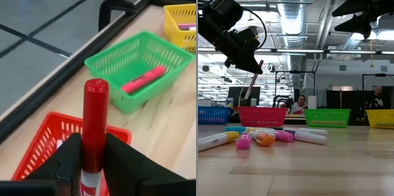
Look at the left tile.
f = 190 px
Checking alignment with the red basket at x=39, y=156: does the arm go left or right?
For the red basket at x=39, y=156, it's left.
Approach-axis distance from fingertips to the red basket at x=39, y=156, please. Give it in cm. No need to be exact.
12 centimeters more.
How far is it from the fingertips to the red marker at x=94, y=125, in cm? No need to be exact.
3 centimeters, roughly.
